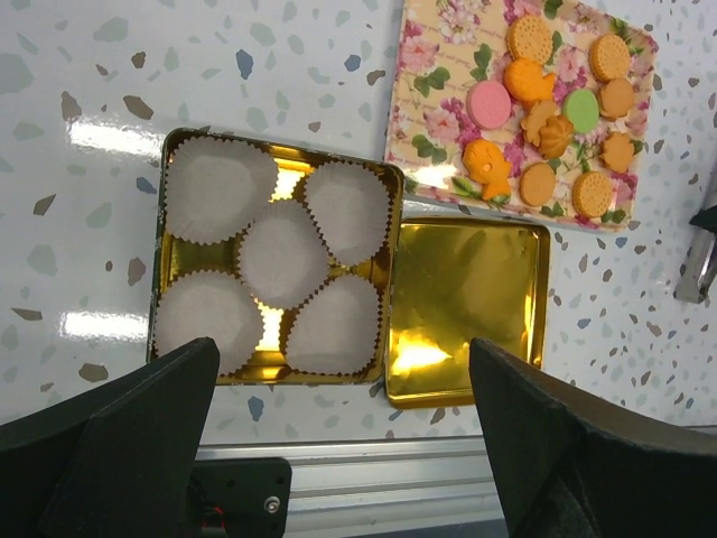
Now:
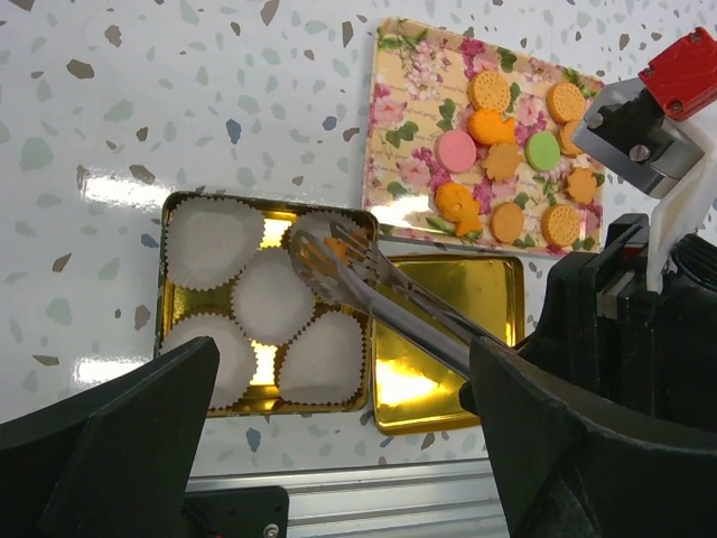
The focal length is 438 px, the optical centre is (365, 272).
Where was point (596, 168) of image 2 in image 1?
[634, 134]
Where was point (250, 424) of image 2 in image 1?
[253, 392]
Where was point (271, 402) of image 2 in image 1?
[276, 370]
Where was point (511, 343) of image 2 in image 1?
[530, 319]
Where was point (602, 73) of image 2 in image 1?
[650, 27]
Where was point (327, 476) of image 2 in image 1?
[332, 449]
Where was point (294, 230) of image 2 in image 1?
[309, 182]
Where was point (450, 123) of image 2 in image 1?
[485, 73]
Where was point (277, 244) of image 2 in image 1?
[289, 197]
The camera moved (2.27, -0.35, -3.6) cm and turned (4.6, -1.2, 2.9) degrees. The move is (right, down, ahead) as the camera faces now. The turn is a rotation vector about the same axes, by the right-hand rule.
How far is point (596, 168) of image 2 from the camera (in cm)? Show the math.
Match in image 1: (634, 134)
Lens distortion: small
With the camera's turn undone = (634, 134) rotated by (-4.6, 1.2, -2.9) degrees = (634, 157)
Parallax in x = 634 - 596 = 38 px
Pixels from centre = 634 - 365 = 269 px
Depth = (focal length * move right - pixels from centre * move ahead) / parallax = (438 * 2.27 - 269 * (-3.6)) / 38 = (994.26 - (-968.4)) / 38 = 1962.66 / 38 = 51.6 cm
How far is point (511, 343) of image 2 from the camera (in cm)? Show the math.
Match in image 1: (530, 319)
Lens distortion: small
With the camera's turn undone = (530, 319) rotated by (-4.6, 1.2, -2.9) degrees = (546, 347)
Parallax in x = 546 - 511 = 35 px
Pixels from centre = 546 - 365 = 181 px
Depth = (focal length * move right - pixels from centre * move ahead) / parallax = (438 * 2.27 - 181 * (-3.6)) / 35 = (994.26 - (-651.6)) / 35 = 1645.86 / 35 = 47.0 cm
